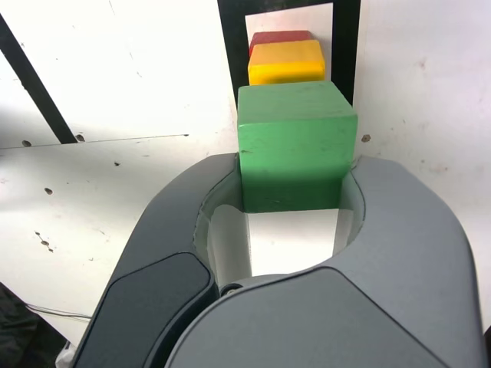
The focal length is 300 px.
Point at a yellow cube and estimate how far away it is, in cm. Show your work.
Pixel: (297, 60)
Opposite edges: (248, 64), (323, 59)
Apparent size = √((323 − 248)² + (64 − 59)²) = 75 px
True size ≈ 3.9 cm
Depth = focal length × true size ÷ apparent size = 300 × 3.9 ÷ 75 = 15.6 cm
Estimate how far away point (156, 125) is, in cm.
28.2
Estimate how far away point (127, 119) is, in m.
0.28
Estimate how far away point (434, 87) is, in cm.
23.2
